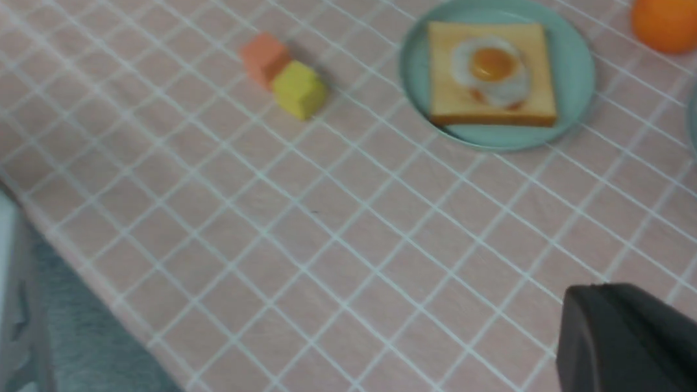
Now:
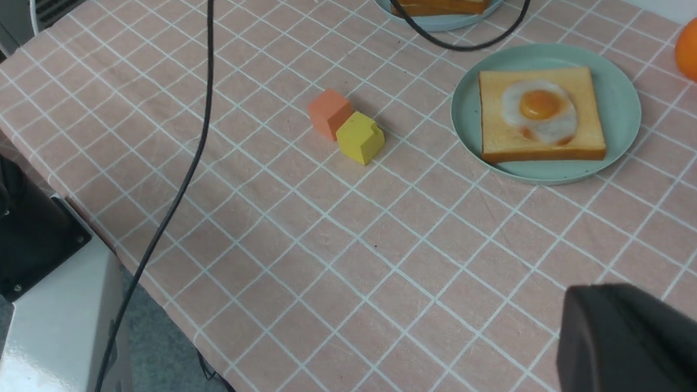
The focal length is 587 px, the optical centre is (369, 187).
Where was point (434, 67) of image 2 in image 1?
[380, 12]
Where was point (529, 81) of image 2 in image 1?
[480, 36]
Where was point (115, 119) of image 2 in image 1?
[16, 52]
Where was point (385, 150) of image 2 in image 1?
[326, 105]
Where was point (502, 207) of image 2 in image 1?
[449, 173]
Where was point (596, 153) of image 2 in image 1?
[547, 120]
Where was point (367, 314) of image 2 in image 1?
[305, 285]
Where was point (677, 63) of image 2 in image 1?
[632, 25]
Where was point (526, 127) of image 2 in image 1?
[476, 88]
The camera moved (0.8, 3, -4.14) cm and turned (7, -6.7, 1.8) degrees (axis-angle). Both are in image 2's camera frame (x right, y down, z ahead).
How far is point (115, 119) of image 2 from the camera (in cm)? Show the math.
Same point in image 1: (16, 52)
Lens distortion: small
With the camera's turn undone = (16, 52) rotated by (-7, 6.7, -1.8) degrees = (107, 141)
Disparity in y = 141 - 119 = 22 px
Pixels from centre = 141 - 187 = -46 px
Depth = (focal length * move down - pixels from centre * move ahead) / disparity = (587 * 3 - (-46) * (-4.14)) / 22 = (1761 - 190.44) / 22 = 1570.56 / 22 = 71.4 cm
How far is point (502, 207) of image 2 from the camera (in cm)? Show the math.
Same point in image 1: (449, 173)
Lens distortion: small
With the camera's turn undone = (449, 173) rotated by (-7, 6.7, -1.8) degrees = (522, 242)
Disparity in y = 242 - 207 = 35 px
Pixels from centre = 242 - 187 = 55 px
Depth = (focal length * move down - pixels from centre * move ahead) / disparity = (587 * 3 - 55 * (-4.14)) / 35 = (1761 - (-227.7)) / 35 = 1988.7 / 35 = 56.8 cm
